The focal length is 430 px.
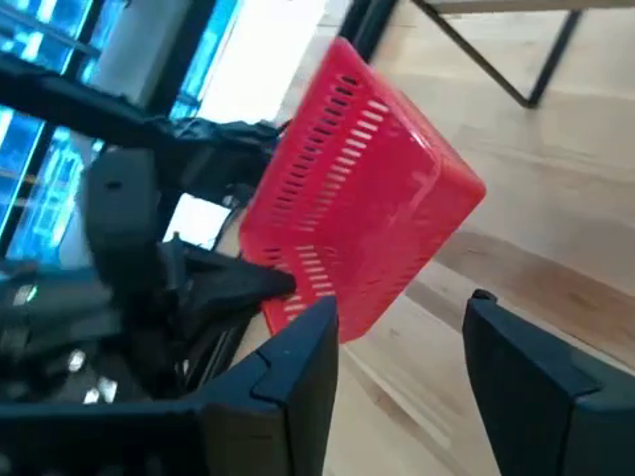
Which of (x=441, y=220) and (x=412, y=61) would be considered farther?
(x=412, y=61)

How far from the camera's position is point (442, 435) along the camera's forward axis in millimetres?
347

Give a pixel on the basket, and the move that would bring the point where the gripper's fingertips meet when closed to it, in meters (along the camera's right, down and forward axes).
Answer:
[356,198], offset (0.005, -0.045, 0.179)

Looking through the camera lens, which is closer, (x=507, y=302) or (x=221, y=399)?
(x=221, y=399)

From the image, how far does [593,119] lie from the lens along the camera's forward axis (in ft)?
1.049

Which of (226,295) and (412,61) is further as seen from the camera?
(412,61)

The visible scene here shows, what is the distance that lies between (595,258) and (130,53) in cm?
98.8

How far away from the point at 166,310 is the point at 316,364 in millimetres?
173

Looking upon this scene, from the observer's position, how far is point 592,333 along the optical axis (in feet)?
0.924

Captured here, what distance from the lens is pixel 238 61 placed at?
9.743ft

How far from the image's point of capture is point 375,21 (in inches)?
22.32

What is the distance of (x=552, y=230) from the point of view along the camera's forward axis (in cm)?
32.2

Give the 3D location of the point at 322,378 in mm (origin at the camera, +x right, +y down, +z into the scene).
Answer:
(1, 26, 79)

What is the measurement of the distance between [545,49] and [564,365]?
15.60 inches

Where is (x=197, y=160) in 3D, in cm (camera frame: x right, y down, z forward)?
(-13.4, -8.8, 50.2)

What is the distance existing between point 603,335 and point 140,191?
298 millimetres

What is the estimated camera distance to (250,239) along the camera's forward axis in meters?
0.283

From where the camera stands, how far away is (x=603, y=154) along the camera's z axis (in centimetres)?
30.7
